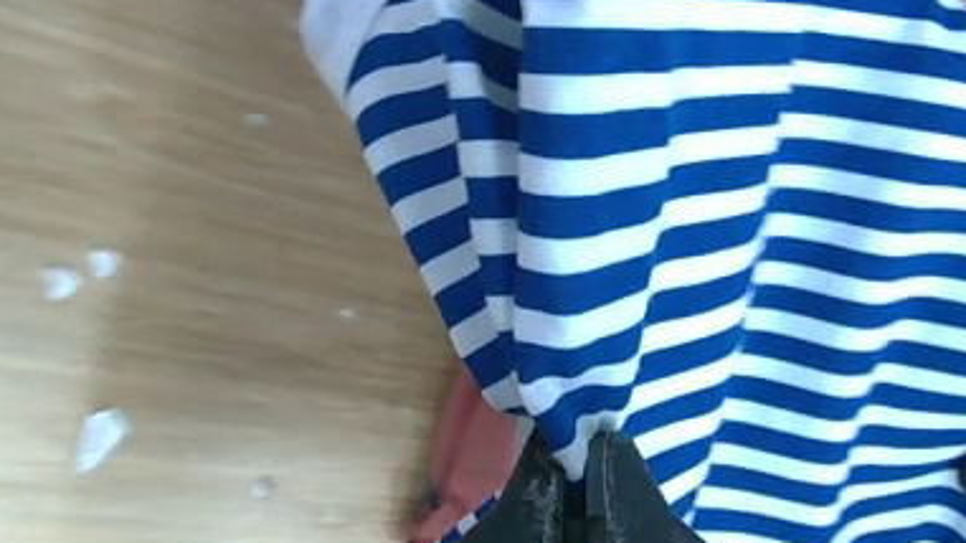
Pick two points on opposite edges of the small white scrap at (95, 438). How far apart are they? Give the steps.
Actual span ≈ 1.6 cm
Opposite edges: (76, 458), (123, 411)
Span in pixels = sqrt((123 - 76)^2 + (458 - 411)^2) = 66 px
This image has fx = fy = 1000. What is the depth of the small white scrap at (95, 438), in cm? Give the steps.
Distance from the camera = focal length * actual span / span in pixels = 1000 * 1.6 / 66 = 24.2 cm
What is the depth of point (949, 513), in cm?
22.9
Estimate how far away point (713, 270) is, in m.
0.172
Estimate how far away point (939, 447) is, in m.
0.219
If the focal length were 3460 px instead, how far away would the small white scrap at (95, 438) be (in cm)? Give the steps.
Distance from the camera = focal length * actual span / span in pixels = 3460 * 1.6 / 66 = 83.9 cm
